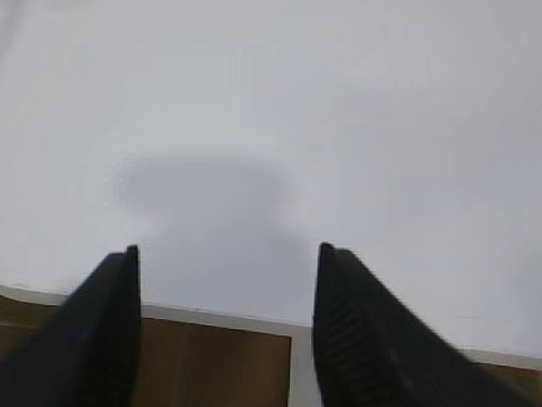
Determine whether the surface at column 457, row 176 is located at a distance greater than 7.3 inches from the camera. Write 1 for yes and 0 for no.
1
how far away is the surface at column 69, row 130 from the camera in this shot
~15.5 inches
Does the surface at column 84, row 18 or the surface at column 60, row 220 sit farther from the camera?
The surface at column 84, row 18
